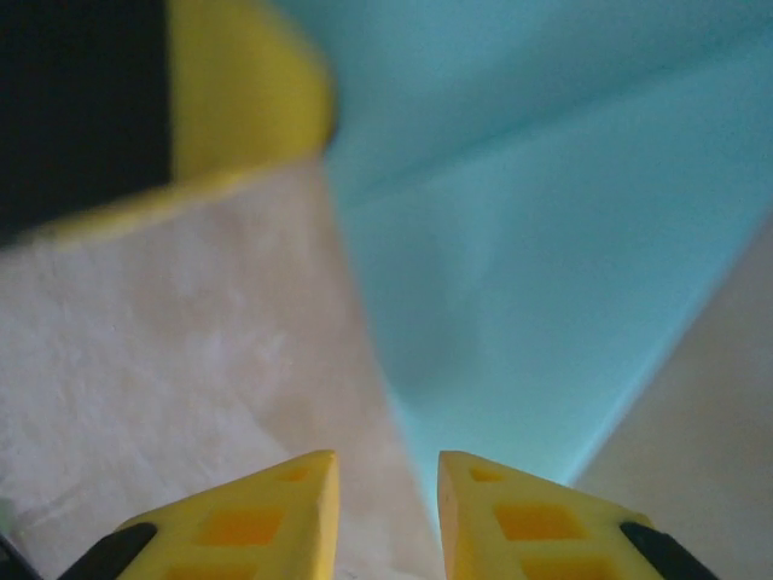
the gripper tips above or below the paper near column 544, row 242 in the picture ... below
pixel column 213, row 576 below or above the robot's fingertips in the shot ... below
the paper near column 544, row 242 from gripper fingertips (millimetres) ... 55
